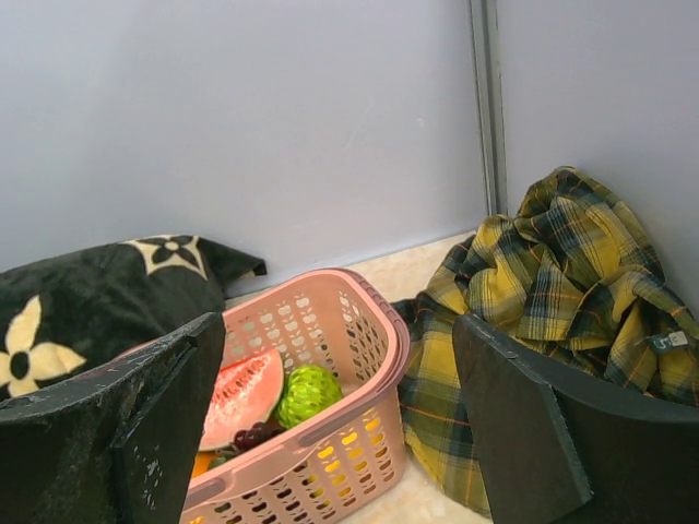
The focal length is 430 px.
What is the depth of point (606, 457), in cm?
6.6
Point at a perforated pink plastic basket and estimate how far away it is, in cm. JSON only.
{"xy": [323, 468], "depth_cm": 35.1}
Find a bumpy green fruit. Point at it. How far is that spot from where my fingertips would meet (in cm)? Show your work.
Where the fingertips would meet: at (338, 323), depth ≈ 14.9 cm
Bumpy green fruit: at (311, 388), depth ≈ 46.0 cm
Ahead = object depth - fingertip depth = 46.0 - 14.9 = 31.1 cm
Right of the fingertips ≈ -3.7 cm
Down from the fingertips ≈ 11.2 cm
Distance = √(ahead² + right² + down²) = √(31.1² + (-3.7)² + 11.2²) = 33.3 cm
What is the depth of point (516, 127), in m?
0.646
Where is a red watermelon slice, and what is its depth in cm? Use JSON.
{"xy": [248, 386], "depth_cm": 46.0}
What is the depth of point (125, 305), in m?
0.550
